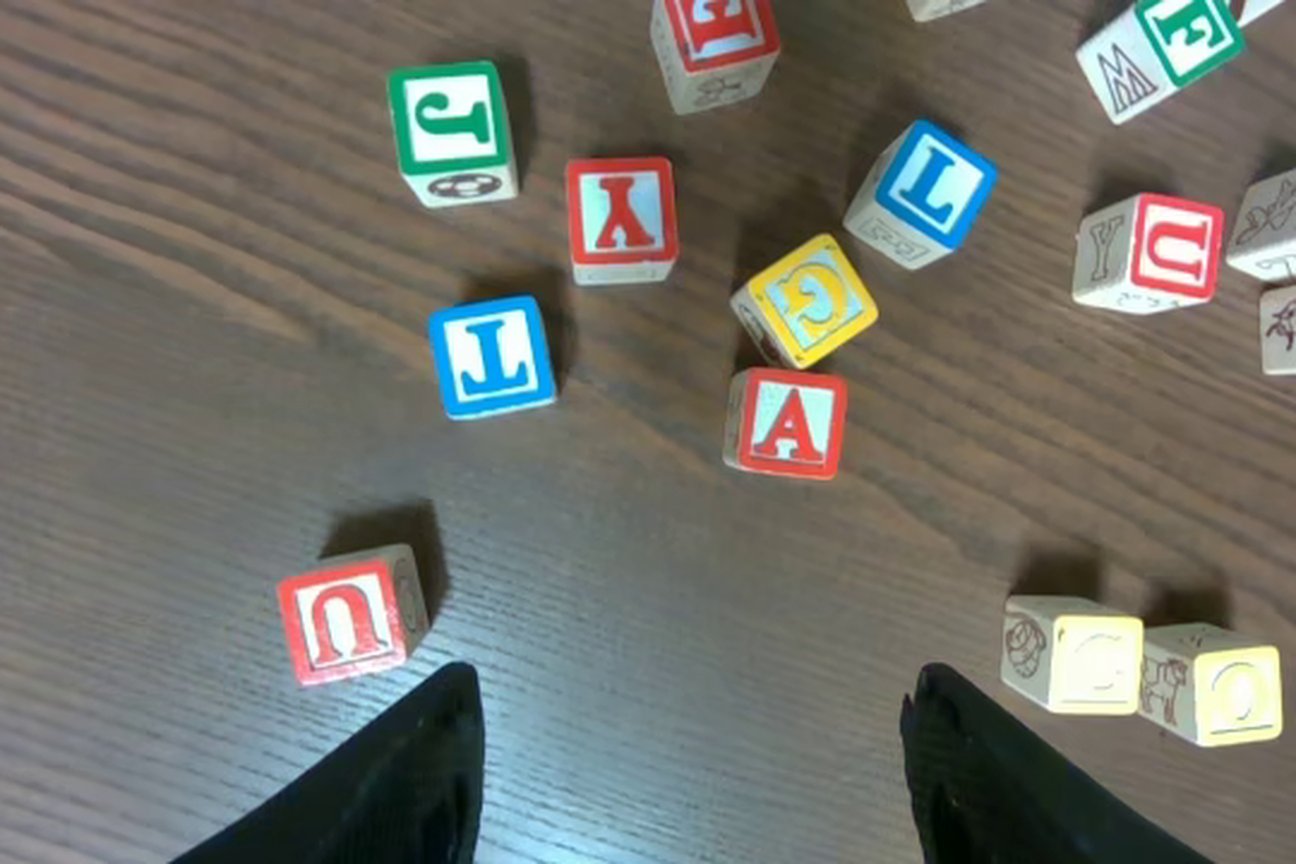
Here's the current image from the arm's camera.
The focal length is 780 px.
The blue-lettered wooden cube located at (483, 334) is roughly 3.0 cm across.
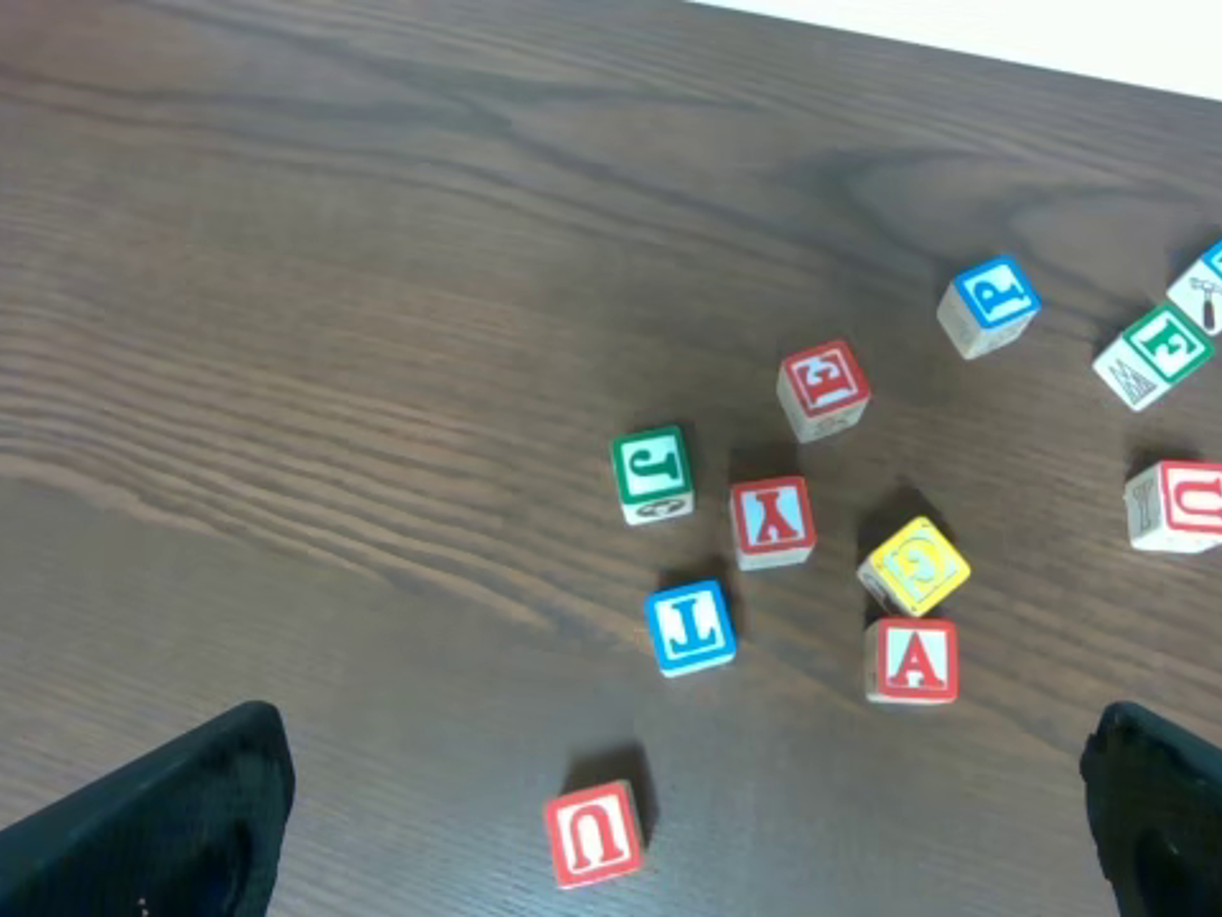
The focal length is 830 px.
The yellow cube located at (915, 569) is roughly 3.5 cm across.
